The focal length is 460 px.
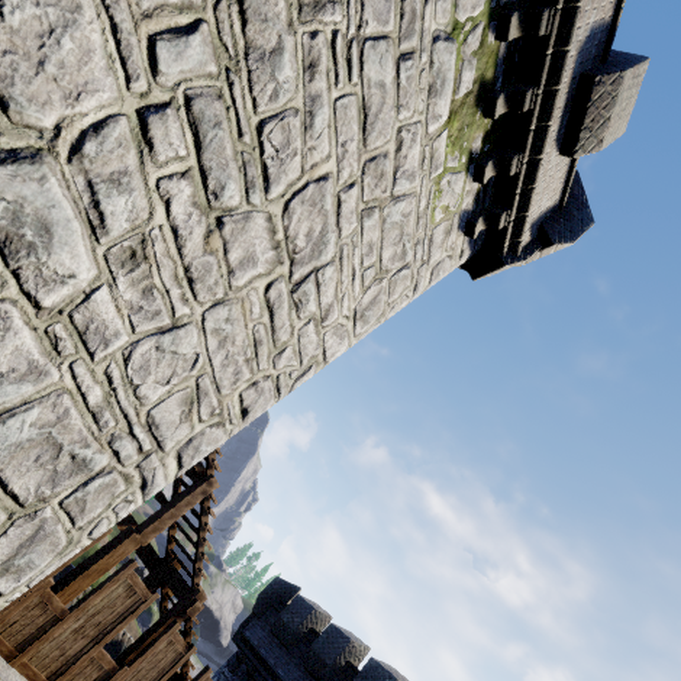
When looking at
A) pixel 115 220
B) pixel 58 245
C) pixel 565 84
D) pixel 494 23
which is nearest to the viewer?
pixel 58 245

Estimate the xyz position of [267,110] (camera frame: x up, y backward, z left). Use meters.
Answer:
(2.09, -4.11, 0.67)

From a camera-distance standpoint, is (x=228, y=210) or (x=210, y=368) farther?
(x=210, y=368)

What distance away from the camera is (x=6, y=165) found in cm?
290

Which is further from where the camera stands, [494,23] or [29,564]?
[494,23]

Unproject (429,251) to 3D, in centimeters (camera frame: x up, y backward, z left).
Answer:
(147, -754, -145)

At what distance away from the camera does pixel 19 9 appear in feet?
8.50

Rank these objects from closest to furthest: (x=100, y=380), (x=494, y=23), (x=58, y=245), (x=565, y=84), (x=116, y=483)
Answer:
(x=58, y=245) < (x=100, y=380) < (x=116, y=483) < (x=494, y=23) < (x=565, y=84)

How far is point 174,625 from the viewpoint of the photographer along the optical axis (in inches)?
386

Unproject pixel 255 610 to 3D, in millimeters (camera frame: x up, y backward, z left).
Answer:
(-12611, -22240, 4000)

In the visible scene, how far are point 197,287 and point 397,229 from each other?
3227 millimetres

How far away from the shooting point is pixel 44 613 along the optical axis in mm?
7893

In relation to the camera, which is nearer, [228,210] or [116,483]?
[228,210]

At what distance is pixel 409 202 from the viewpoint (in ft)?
21.2

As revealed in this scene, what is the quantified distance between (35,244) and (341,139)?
10.3ft

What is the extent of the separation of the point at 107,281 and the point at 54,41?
1.70 meters

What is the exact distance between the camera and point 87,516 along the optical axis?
477 centimetres

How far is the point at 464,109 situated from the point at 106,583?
9.92 meters

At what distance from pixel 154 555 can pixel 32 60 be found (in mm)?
12088

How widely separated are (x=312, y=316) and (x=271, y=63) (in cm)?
297

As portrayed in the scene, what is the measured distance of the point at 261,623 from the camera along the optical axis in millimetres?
21792

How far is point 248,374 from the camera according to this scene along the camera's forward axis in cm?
561

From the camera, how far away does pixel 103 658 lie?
8874 millimetres
